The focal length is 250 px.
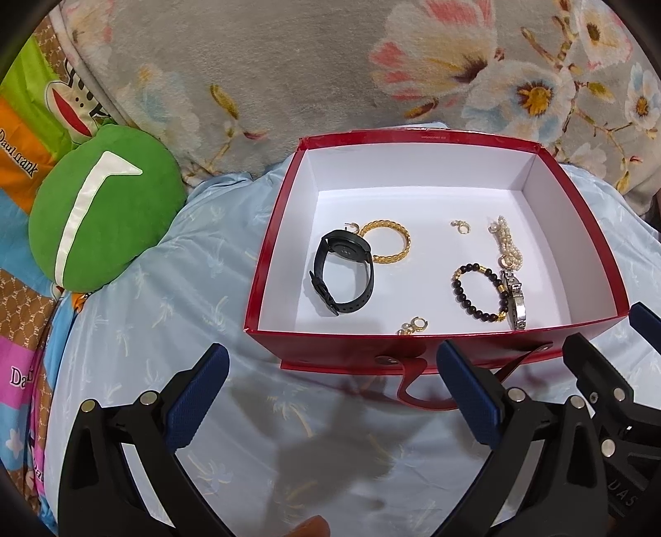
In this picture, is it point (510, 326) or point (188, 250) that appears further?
point (188, 250)

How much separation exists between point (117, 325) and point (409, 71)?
0.548m

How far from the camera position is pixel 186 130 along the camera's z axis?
1.107ft

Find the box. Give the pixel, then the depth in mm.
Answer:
(462, 355), 89 mm

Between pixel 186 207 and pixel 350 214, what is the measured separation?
0.316 metres

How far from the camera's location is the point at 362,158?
298 millimetres

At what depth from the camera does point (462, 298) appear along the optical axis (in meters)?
0.226

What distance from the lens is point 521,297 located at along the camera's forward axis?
20.1 cm

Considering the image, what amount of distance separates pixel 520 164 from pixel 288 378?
386 mm

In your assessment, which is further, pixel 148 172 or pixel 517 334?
pixel 148 172

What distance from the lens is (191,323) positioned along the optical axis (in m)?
0.263

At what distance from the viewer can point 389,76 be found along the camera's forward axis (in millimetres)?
263

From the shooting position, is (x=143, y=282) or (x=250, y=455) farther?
(x=143, y=282)

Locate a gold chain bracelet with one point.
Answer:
[391,245]

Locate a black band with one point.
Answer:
(345, 276)

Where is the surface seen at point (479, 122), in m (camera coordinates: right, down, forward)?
(0.236, -0.230, 0.304)

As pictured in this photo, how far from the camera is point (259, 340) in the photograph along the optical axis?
163 millimetres

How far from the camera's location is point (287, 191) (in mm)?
241

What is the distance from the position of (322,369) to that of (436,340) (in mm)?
115

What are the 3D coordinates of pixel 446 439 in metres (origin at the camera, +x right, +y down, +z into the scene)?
(0.095, 0.140, 0.158)
